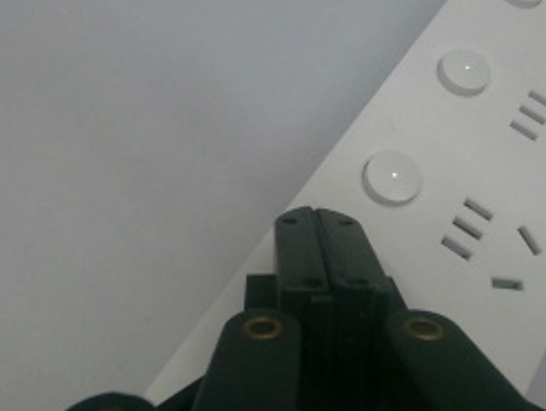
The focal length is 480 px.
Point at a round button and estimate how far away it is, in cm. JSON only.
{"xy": [391, 169], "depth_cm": 12.7}
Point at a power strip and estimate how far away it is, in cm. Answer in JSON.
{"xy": [473, 167], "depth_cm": 13.0}
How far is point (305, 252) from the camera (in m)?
0.085
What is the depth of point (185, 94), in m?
0.167
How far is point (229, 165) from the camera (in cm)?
15.9
